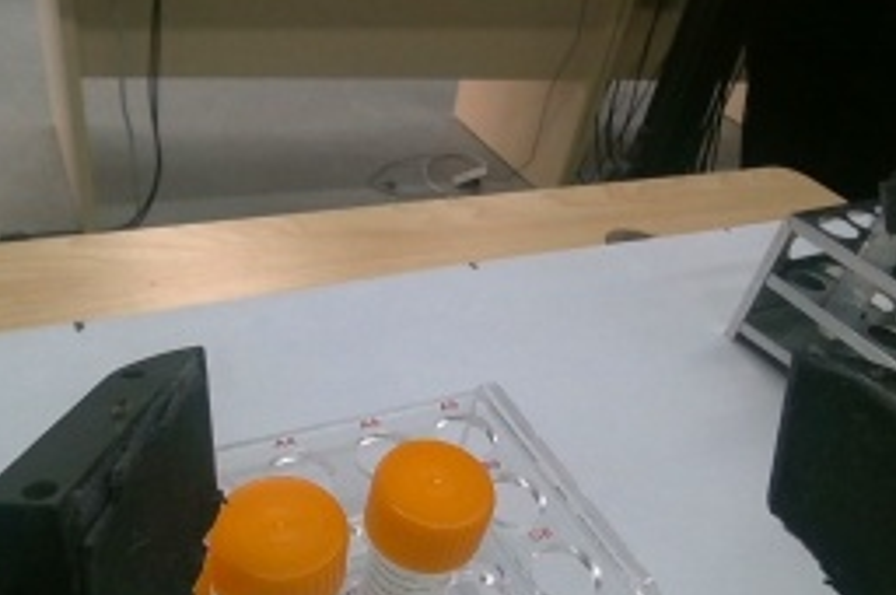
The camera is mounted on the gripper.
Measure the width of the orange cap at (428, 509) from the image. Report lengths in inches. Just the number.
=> 0.8
